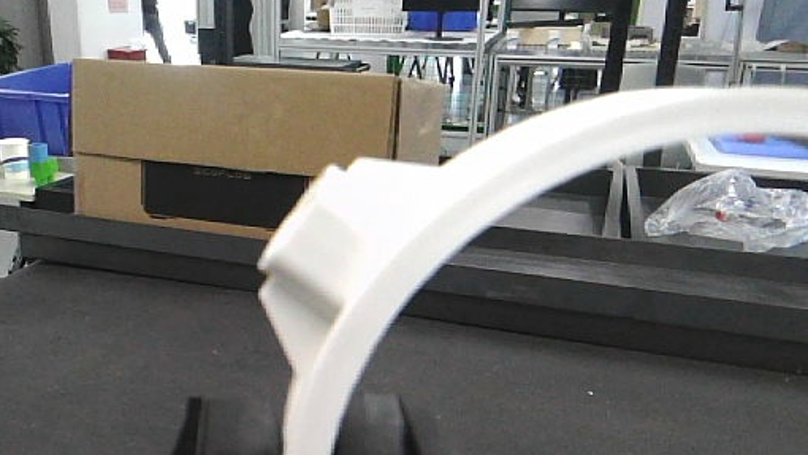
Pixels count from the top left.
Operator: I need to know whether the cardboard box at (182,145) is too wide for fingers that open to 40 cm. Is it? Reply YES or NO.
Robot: NO
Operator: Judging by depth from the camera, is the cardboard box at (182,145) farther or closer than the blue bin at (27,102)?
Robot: closer
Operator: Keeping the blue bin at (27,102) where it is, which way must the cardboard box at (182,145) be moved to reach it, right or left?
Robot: left
